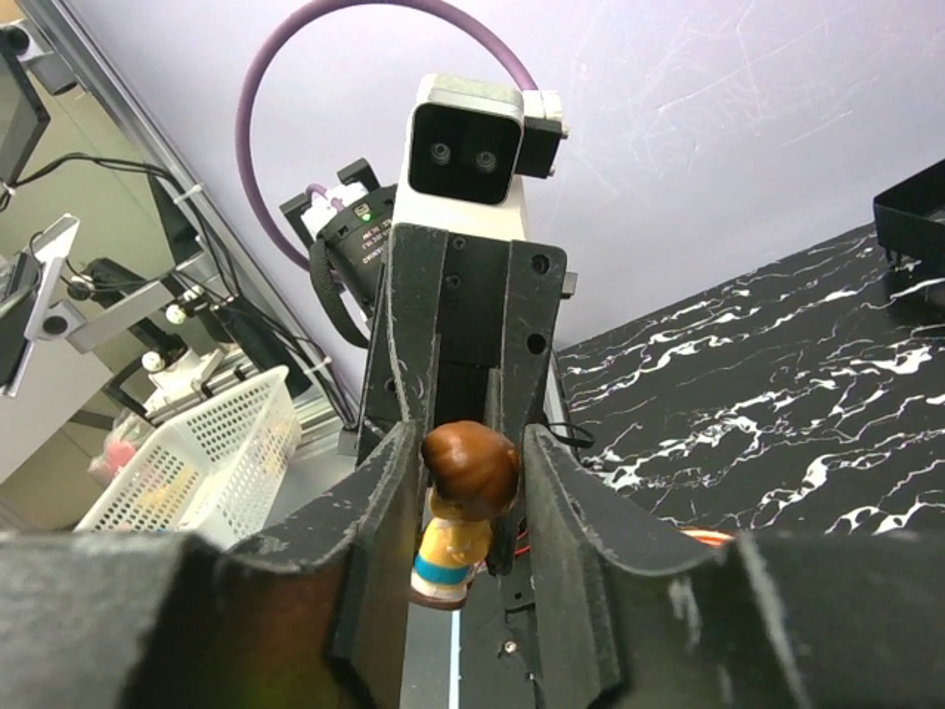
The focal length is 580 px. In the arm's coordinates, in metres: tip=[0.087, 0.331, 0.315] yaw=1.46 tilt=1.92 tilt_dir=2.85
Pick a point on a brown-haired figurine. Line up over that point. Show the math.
Brown-haired figurine: at (470, 458)
Spot straight below the gripper: (471, 436)
Gap right in the picture: about 0.002 m
Gap up in the picture: about -0.015 m
Picture right, in the arm's axes = (cos(yaw), sin(yaw)) = (cos(1.46), sin(1.46)) = (0.111, 0.994)
Picture up, in the arm's axes = (-sin(yaw), cos(yaw)) = (-0.994, 0.111)
Move = gap right * picture right + gap up * picture up = 0.002 * (0.111, 0.994) + (-0.015) * (-0.994, 0.111) = (0.015, 0.000) m
Target = tip + move = (0.087, 0.331) + (0.015, 0.000) = (0.102, 0.331) m
Distance to move = sqrt(0.015^2 + 0.000^2) = 0.015 m
Lined up already (within 0.02 m)? 0.015 < 0.02, so yes
